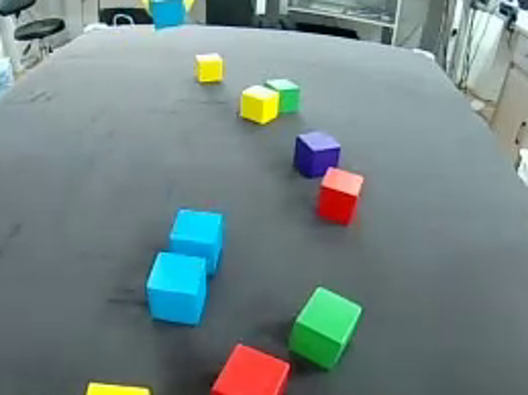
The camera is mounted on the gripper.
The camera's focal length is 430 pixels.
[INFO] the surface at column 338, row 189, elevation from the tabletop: 2.9 centimetres
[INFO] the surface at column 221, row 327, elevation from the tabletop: 0.0 centimetres
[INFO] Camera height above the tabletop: 21.8 centimetres
